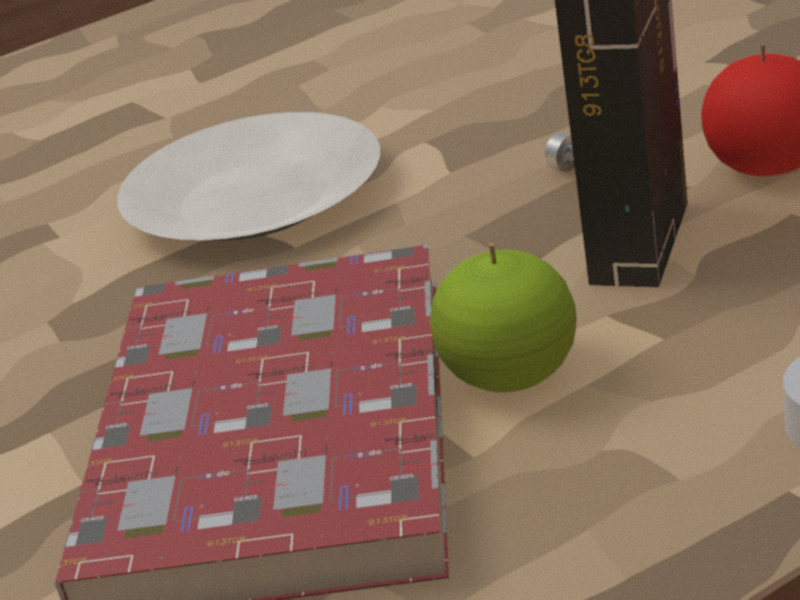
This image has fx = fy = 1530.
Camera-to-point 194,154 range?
about 101.0 centimetres
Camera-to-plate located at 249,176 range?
about 99.0 centimetres
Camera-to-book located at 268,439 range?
about 70.2 centimetres
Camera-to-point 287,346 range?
about 76.7 centimetres
